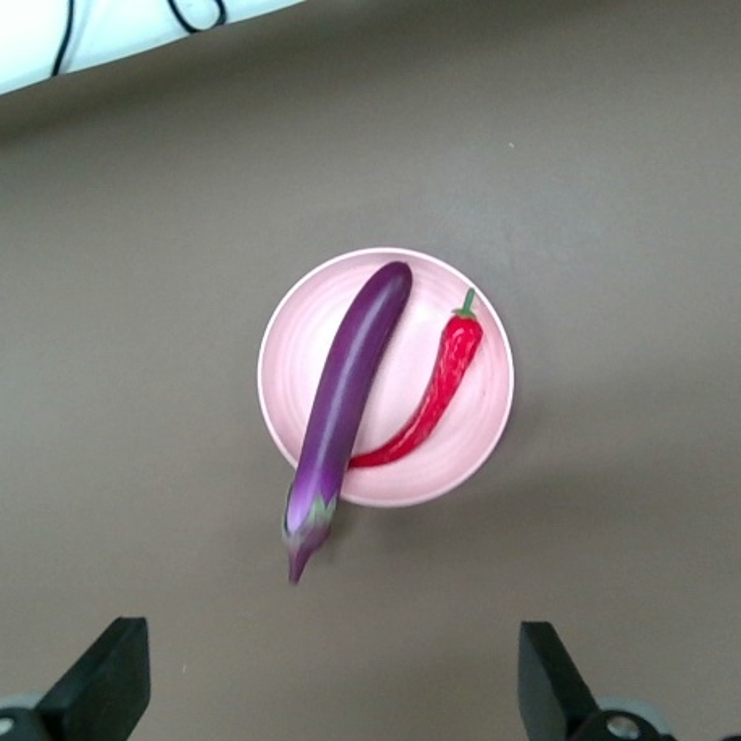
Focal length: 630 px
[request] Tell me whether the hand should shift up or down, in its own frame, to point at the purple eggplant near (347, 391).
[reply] Shift up.
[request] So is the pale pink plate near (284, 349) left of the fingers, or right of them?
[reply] My answer: left.
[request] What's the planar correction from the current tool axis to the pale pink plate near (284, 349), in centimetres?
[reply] It's 6.3 cm to the left and 7.0 cm up in the gripper's frame.
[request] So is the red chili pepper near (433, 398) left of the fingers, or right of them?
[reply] My answer: right.
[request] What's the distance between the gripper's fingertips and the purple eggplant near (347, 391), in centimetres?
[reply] Around 30.7 cm to the purple eggplant near (347, 391).
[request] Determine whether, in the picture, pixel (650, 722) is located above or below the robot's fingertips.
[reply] Pixel (650, 722) appears below the robot's fingertips in the picture.
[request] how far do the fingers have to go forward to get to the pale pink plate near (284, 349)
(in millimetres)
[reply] Close to 342 mm.
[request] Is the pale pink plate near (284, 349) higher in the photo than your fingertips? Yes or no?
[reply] Yes.
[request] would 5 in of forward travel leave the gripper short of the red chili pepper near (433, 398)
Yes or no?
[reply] Yes.
